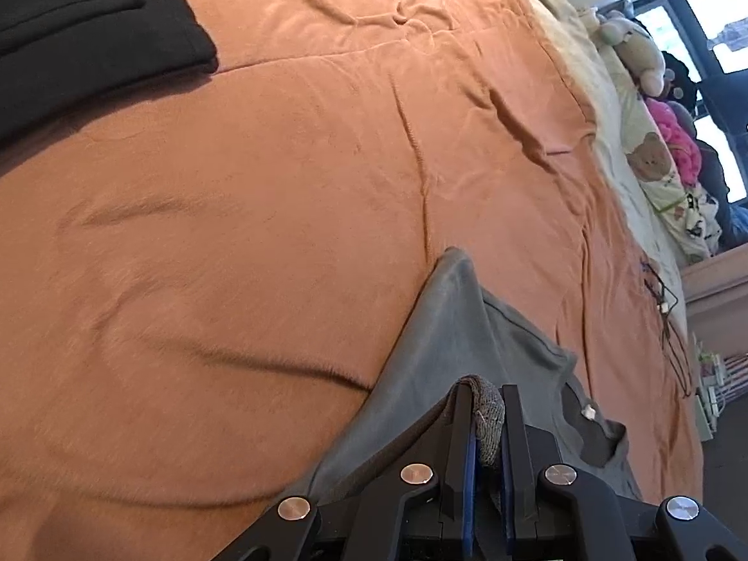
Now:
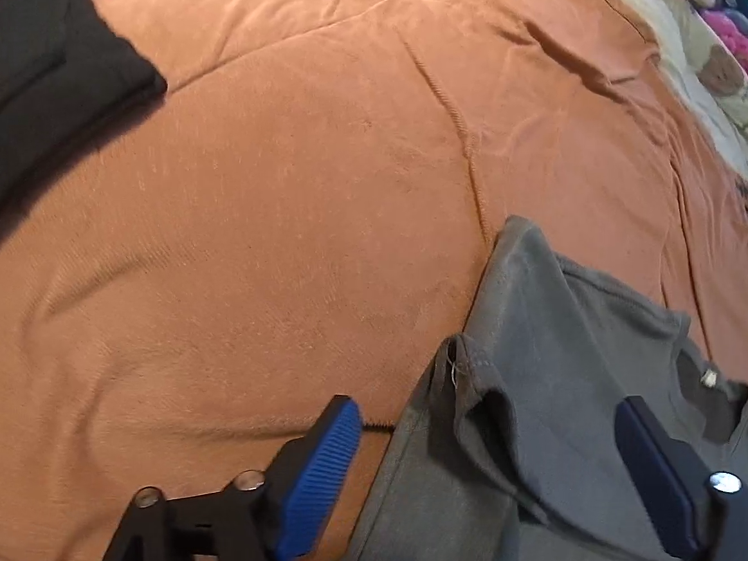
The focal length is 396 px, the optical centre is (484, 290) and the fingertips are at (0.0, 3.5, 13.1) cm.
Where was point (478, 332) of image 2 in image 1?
[421, 320]
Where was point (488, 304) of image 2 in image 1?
[429, 304]
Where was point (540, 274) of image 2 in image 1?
[466, 294]
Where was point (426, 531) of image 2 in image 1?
[369, 469]
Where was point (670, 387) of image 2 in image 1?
[554, 409]
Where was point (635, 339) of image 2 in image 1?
[529, 364]
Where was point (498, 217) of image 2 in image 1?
[439, 246]
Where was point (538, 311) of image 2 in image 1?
[461, 321]
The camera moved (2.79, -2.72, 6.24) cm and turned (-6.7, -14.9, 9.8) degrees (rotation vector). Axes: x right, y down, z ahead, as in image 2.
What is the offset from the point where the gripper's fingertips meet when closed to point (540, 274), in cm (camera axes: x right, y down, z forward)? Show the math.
Same point in image 1: (466, 294)
Lens distortion: small
With the camera's turn undone = (466, 294) rotated by (6.7, 14.9, -9.8) degrees = (567, 241)
Disparity in y = 241 - 274 = -33 px
Pixels from centre = 241 - 290 = -49 px
Depth = (focal length * move down - pixels from centre * move ahead) / disparity = (396 * (-2.72) - (-49) * 6.24) / (-33) = (-1077.12 - (-305.76)) / (-33) = -771.36 / (-33) = 23.4 cm
Right of the camera = (x - centre x) * depth / focal length = (540 - 484) * 23.4 / 396 = 3.3 cm
Down from the camera = (y - centre y) * depth / focal length = (274 - 290) * 23.4 / 396 = -0.9 cm
Offset = (right, down, depth) - fingertips = (3.3, -0.9, 23.4) - (0.0, 3.5, 13.1) = (3.3, -4.4, 10.3) cm
Would the fingertips close on that exact spot? no
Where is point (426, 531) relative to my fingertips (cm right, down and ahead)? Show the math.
Same point in image 1: (369, 469)
Lens distortion: too large to triangulate
Depth by eye ~ 14.1 cm
Right of the camera ~ -2.4 cm
Down from the camera ~ 10.0 cm
Offset = (right, down, depth) - fingertips = (-2.4, 10.0, 14.1) - (0.0, 3.5, 13.1) = (-2.4, 6.5, 1.0) cm
Would the fingertips close on that exact spot? no
